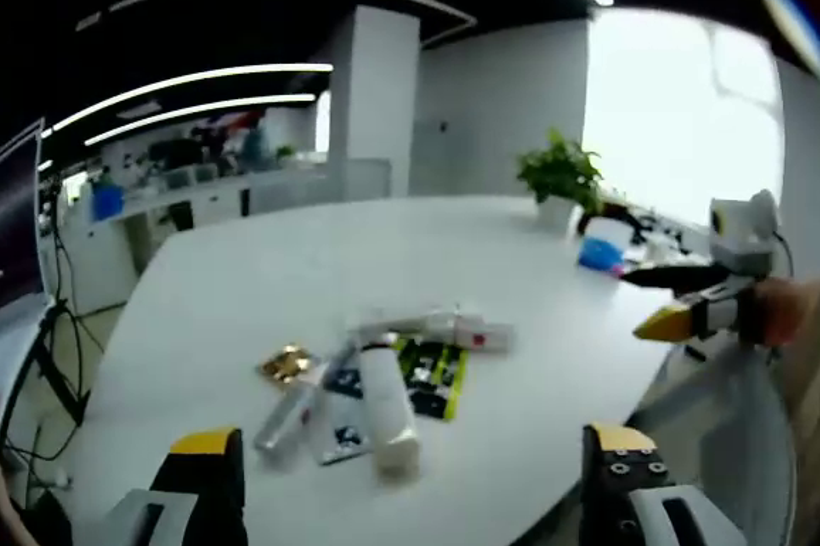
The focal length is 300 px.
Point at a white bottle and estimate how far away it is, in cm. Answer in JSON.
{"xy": [392, 431], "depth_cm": 22.5}
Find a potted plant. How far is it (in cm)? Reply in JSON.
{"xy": [562, 176], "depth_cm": 87.9}
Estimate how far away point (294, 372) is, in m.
0.329
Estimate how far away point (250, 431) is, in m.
0.249
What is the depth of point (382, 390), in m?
0.263
